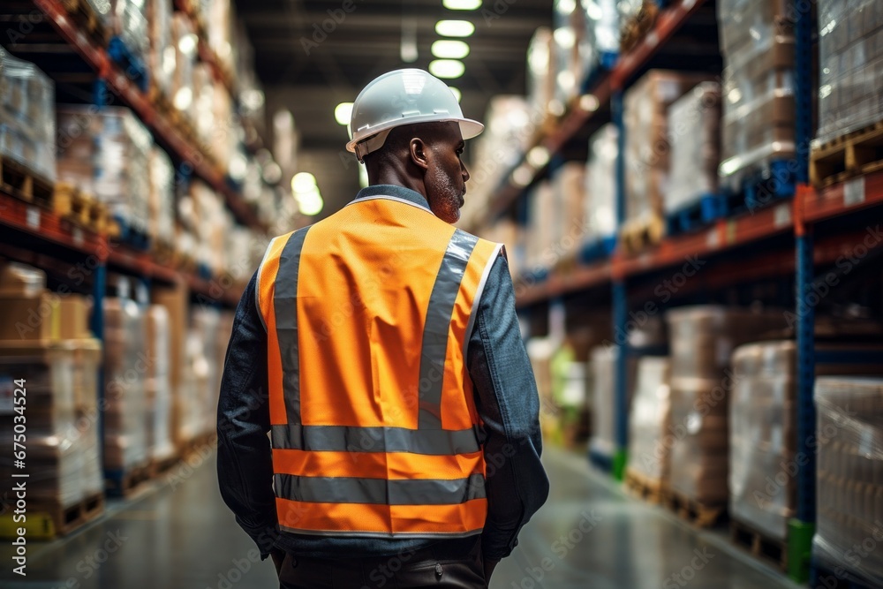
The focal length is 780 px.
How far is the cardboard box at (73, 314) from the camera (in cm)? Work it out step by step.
Opposite edges: (74, 294), (74, 339)
True size ≈ 28.1 cm
Size in pixels = 339 − 294 = 45 px
Depth = focal length × true size ÷ size in pixels = 780 × 28.1 ÷ 45 = 487.1 cm
